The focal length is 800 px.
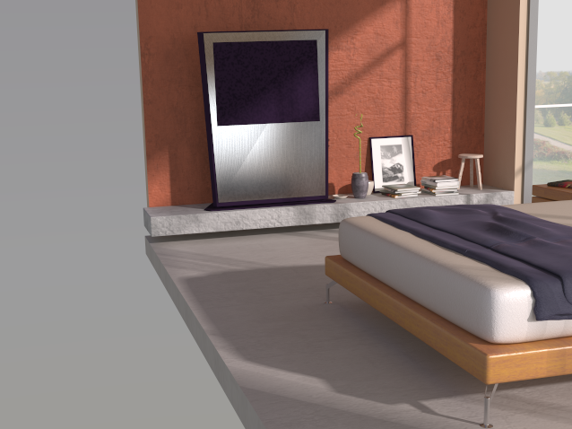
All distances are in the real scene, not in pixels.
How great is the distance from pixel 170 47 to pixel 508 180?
11.6 feet

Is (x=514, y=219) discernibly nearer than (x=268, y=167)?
Yes

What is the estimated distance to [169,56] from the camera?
24.1 ft

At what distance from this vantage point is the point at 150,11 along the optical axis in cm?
722

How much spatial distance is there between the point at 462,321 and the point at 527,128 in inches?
187

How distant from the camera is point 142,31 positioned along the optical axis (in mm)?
7230

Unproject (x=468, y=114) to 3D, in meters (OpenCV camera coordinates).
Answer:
(1.85, -1.02, 8.28)

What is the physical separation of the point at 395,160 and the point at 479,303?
4.82 metres

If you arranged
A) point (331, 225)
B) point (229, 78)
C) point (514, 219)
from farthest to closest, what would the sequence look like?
point (331, 225)
point (229, 78)
point (514, 219)

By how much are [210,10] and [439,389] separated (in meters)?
4.79

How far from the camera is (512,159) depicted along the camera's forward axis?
790 centimetres

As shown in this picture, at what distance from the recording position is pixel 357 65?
7861 mm

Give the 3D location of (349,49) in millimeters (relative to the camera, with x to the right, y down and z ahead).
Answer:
(608, -1595, 7816)

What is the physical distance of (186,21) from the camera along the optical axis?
7.33m

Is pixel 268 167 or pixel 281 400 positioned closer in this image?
pixel 281 400

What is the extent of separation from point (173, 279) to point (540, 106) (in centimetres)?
413

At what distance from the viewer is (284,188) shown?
24.1 feet

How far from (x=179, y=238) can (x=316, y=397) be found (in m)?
3.97

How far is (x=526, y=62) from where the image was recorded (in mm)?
7720

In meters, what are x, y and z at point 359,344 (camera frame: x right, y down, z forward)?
(0.40, 0.70, 4.31)

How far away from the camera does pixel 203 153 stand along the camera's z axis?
7562 millimetres

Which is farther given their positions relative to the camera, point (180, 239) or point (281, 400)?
point (180, 239)

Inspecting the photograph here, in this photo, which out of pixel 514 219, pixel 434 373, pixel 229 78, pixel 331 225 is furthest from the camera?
pixel 331 225
